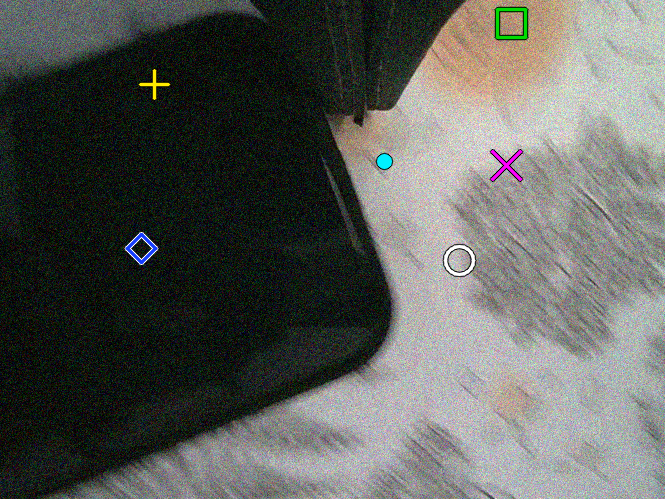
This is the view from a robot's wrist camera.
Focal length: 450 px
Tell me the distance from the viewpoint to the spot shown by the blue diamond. approx. 9.4 cm
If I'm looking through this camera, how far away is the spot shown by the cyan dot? approx. 10.0 cm
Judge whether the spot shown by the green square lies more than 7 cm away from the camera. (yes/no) yes
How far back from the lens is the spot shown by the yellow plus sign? approx. 9.1 cm
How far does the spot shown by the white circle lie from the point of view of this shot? approx. 10.5 cm
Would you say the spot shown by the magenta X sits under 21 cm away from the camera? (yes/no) yes
